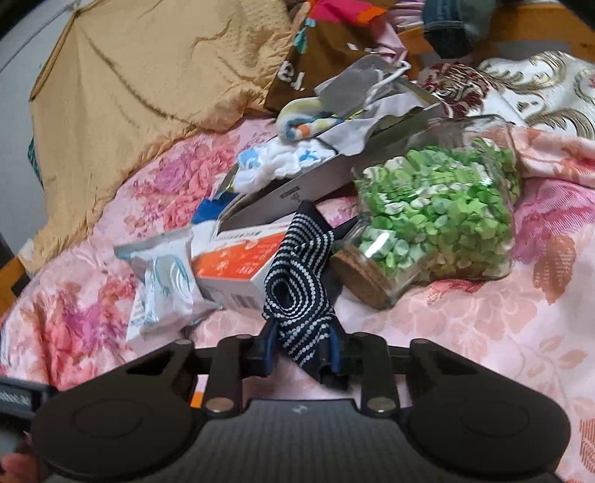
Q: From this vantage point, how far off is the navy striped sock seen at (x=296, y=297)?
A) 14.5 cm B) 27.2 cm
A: A) 14.5 cm
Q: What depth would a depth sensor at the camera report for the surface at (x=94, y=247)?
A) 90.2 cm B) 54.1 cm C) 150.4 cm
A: B) 54.1 cm
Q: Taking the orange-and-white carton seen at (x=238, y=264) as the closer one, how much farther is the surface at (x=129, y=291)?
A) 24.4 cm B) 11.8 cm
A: B) 11.8 cm
